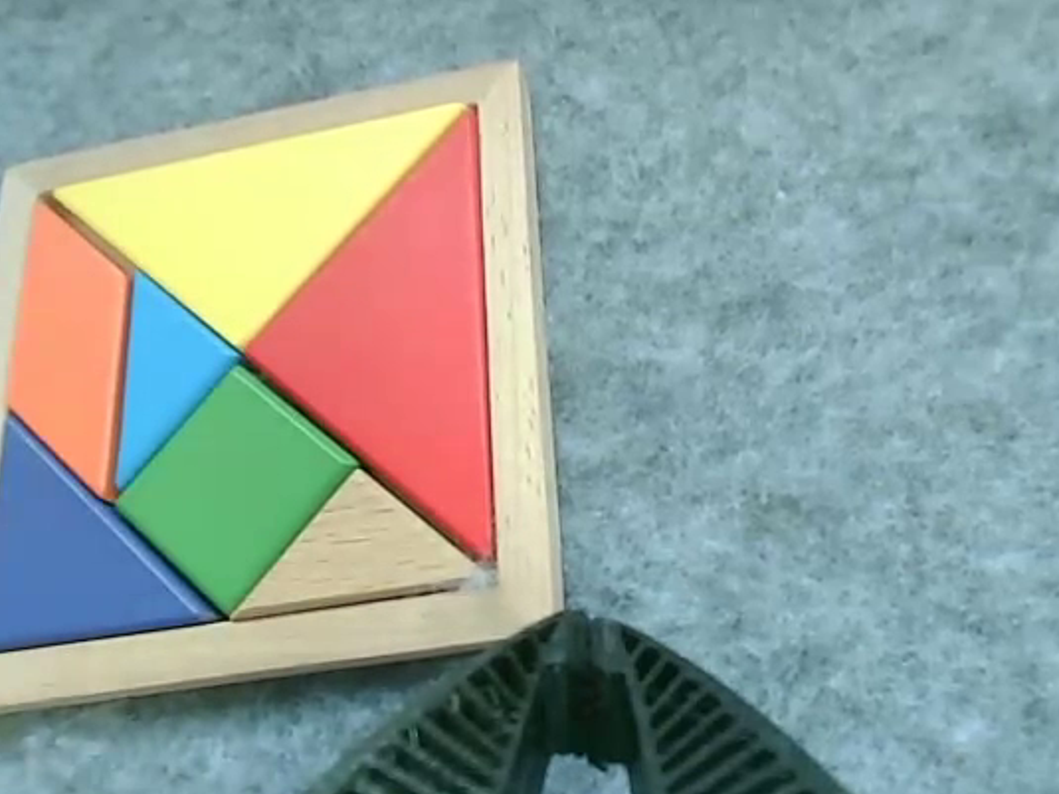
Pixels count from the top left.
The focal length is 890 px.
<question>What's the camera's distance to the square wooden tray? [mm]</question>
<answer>Around 159 millimetres</answer>
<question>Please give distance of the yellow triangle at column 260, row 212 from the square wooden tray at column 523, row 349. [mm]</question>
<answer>Around 65 millimetres</answer>
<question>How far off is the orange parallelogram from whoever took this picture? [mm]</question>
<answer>Around 176 millimetres</answer>
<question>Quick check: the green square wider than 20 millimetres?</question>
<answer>Yes</answer>
